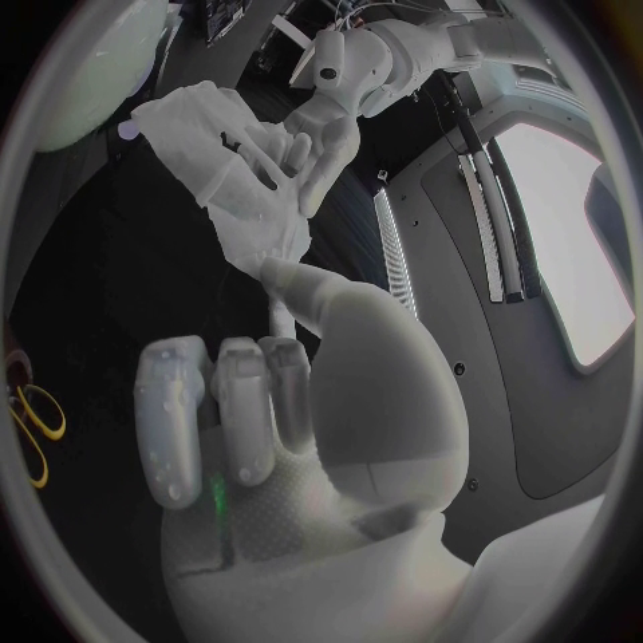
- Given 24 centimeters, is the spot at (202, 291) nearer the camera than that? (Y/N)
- N
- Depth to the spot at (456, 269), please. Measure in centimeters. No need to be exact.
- It's roughly 127 centimeters from the lens.
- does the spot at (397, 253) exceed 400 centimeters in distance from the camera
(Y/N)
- N
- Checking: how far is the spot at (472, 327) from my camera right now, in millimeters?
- It's about 1043 millimeters away.
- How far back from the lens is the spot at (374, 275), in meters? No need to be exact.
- Maybe 1.64 meters.
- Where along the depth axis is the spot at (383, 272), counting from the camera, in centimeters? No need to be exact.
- Roughly 185 centimeters.
